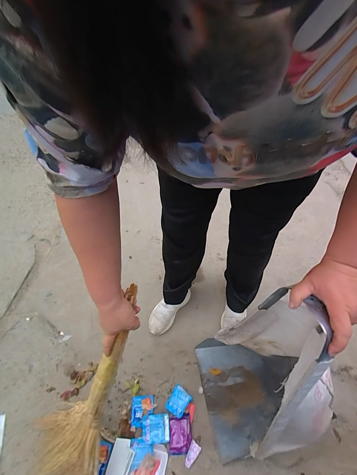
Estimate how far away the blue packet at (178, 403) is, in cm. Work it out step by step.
Endpoints: (185, 390), (170, 413)
Physical span ~ 9.3 cm
Apparent span = sqrt((185 - 170)**2 + (413 - 390)**2) = 27 px
Focal length ~ 220 px
Distance = focal length * physical span / apparent span = 220 * 9.3 / 27 = 75.8 cm
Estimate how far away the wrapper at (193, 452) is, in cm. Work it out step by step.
Endpoints: (196, 442), (187, 468)
Physical span ~ 8.0 cm
Apparent span = sqrt((196 - 187)**2 + (468 - 442)**2) = 28 px
Distance = focal length * physical span / apparent span = 220 * 8.0 / 28 = 62.9 cm
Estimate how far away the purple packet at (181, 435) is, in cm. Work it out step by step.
Endpoints: (184, 414), (184, 455)
Physical span ~ 12.6 cm
Apparent span = 455 - 414 = 41 px
Distance = focal length * physical span / apparent span = 220 * 12.6 / 41 = 67.6 cm
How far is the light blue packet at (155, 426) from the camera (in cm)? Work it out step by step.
Endpoints: (156, 413), (156, 444)
Physical span ~ 9.5 cm
Apparent span = 444 - 413 = 31 px
Distance = focal length * physical span / apparent span = 220 * 9.5 / 31 = 67.4 cm
